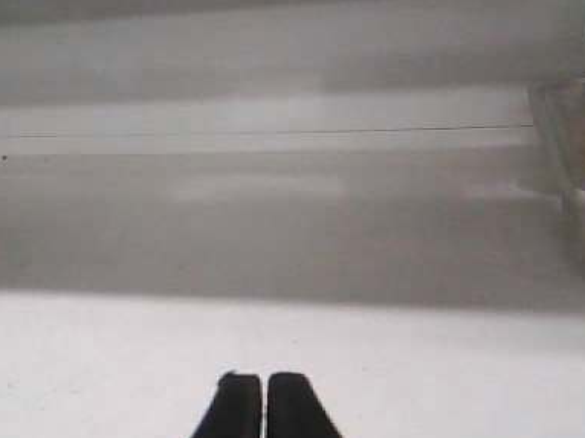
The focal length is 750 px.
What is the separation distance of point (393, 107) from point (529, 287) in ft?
0.716

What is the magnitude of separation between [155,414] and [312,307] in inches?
4.74

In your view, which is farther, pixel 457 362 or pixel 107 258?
pixel 107 258

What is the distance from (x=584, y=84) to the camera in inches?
19.26

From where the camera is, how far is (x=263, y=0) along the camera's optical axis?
601mm

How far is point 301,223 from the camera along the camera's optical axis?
1.856 feet

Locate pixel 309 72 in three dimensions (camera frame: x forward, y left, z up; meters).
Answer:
(0.626, -0.014, 0.121)

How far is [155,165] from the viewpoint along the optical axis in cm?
68.8

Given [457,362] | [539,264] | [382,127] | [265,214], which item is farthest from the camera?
[382,127]

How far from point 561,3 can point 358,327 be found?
0.279 meters

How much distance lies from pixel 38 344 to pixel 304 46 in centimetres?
31.0

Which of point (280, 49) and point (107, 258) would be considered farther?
point (280, 49)

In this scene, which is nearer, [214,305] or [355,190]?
[214,305]

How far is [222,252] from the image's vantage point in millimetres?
551

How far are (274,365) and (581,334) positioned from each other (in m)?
0.171

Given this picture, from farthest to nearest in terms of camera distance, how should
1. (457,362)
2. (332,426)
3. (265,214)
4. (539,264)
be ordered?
(265,214) → (539,264) → (457,362) → (332,426)

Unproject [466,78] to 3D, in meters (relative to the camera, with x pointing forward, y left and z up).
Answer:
(0.595, -0.135, 0.109)

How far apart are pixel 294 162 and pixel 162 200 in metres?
0.117

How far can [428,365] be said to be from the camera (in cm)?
41.9

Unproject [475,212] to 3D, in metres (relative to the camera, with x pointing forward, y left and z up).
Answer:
(0.541, -0.130, 0.004)

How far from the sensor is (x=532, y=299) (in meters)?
0.452

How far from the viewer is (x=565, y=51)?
56.4 cm

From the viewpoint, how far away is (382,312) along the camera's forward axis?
465mm
